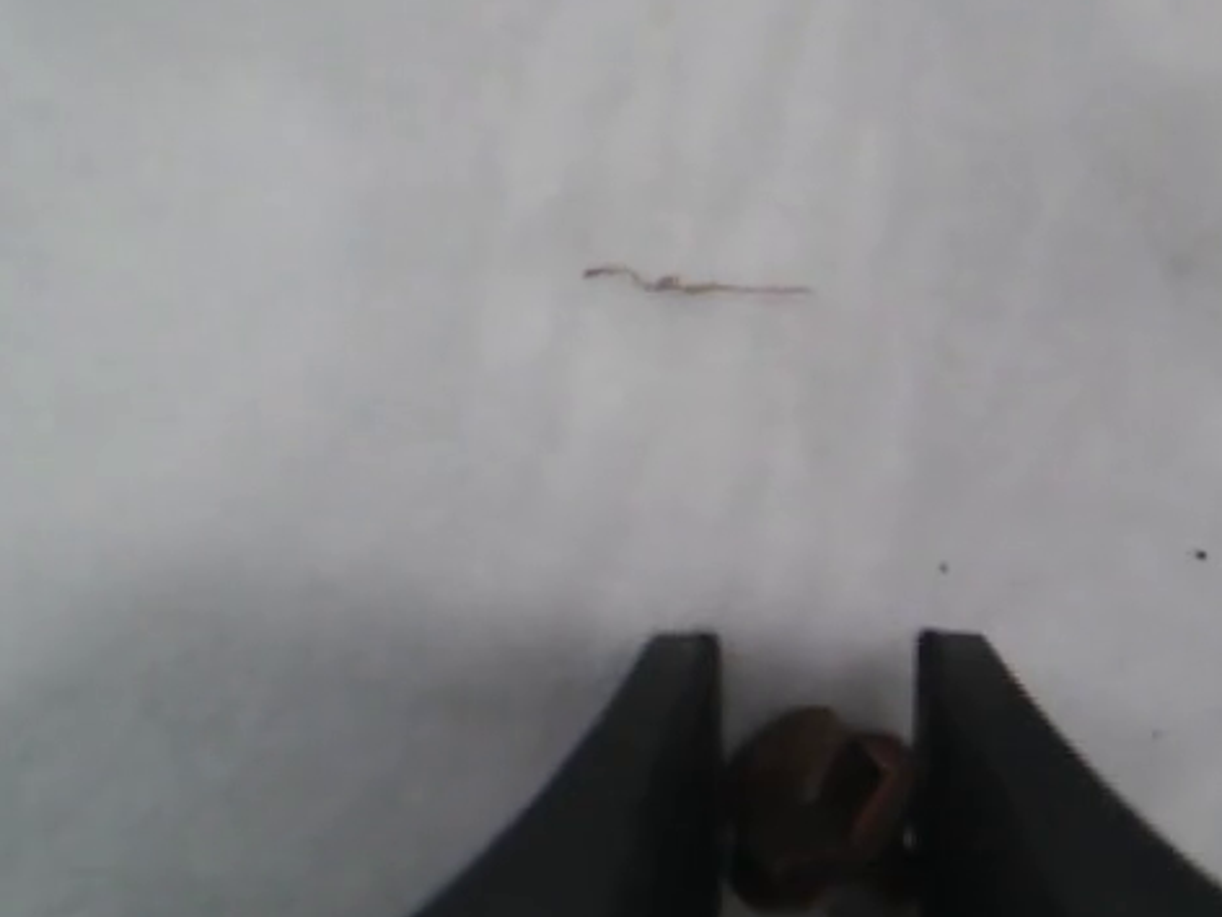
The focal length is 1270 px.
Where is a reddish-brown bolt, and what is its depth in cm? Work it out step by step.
Position in the image: (809, 801)
Edges: (822, 705), (822, 900)
Size in the image = 900 - 705 = 195 px
Actual size ≈ 1.7 cm
Distance = focal length * actual size / size in the image = 1270 * 1.7 / 195 = 11.1 cm
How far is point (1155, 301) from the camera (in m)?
0.140
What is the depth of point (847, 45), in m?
0.126
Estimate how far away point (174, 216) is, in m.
0.105
